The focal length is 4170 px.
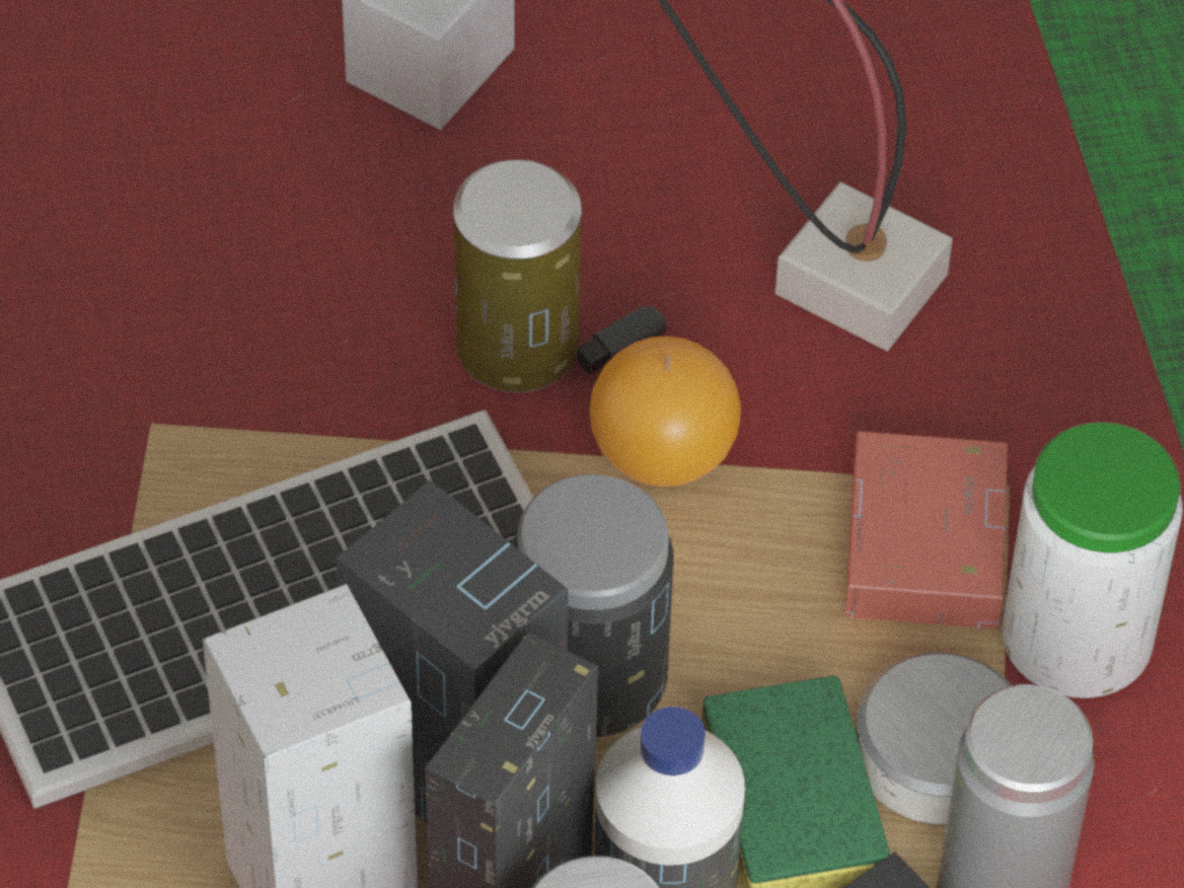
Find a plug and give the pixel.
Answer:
[620,337]

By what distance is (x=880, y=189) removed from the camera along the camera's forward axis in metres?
2.209

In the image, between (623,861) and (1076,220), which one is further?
(1076,220)

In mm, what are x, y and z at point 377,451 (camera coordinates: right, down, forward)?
(-113, 4, 2191)

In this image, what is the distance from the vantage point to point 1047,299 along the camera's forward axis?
2.277 meters

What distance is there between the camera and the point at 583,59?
7.799ft

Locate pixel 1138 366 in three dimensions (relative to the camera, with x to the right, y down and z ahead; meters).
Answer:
(0.294, -0.042, 2.251)

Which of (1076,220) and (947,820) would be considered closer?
(947,820)

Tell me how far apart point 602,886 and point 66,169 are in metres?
0.629

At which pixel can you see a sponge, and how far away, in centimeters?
(799, 784), 204.7 centimeters

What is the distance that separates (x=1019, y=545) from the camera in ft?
6.778

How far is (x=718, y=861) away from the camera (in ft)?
6.477

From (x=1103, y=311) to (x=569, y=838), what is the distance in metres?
0.479

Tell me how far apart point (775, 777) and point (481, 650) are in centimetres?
20.2

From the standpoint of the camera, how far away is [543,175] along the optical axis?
216.5cm

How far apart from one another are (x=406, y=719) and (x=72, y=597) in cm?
30.6

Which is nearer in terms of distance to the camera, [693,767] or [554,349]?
[693,767]

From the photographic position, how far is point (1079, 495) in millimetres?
2023

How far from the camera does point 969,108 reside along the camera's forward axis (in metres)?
2.359
